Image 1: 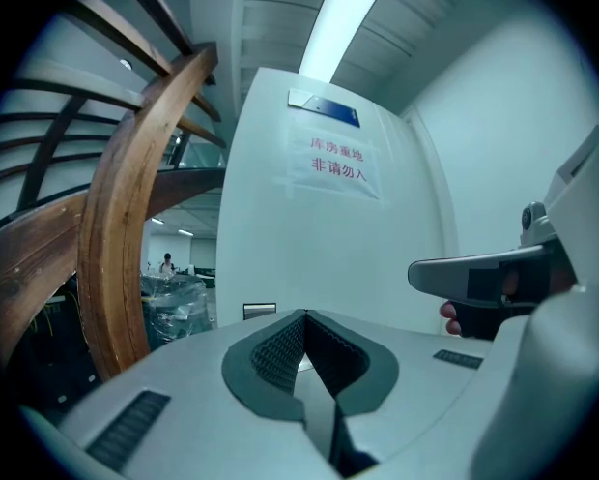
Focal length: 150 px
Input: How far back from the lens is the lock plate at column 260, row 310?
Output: 284 mm
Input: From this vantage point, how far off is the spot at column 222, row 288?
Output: 271 mm
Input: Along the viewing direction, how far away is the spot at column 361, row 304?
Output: 356 mm
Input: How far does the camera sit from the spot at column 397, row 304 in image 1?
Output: 393 mm
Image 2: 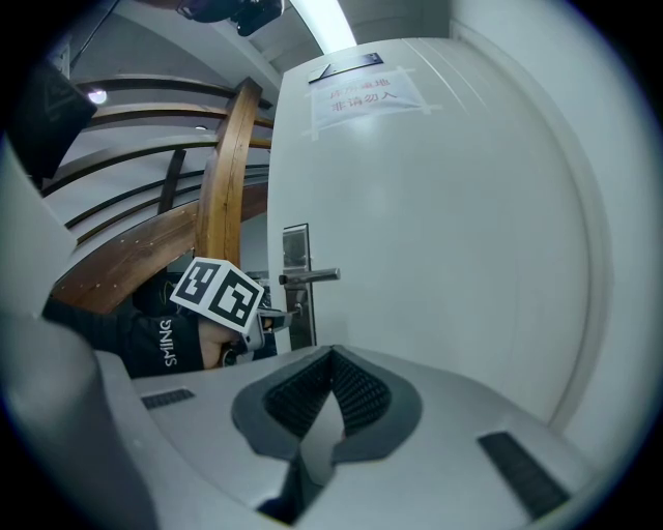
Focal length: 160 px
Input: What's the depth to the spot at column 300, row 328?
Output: 353 mm
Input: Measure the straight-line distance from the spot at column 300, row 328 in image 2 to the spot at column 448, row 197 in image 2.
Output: 426 mm
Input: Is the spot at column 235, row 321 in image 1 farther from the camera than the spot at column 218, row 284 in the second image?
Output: Yes
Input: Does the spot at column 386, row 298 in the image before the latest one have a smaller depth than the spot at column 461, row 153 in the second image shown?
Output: No
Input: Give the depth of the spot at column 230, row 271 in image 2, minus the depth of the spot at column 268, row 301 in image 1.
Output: -126 mm
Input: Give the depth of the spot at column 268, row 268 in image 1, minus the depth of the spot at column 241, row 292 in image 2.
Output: 127 mm
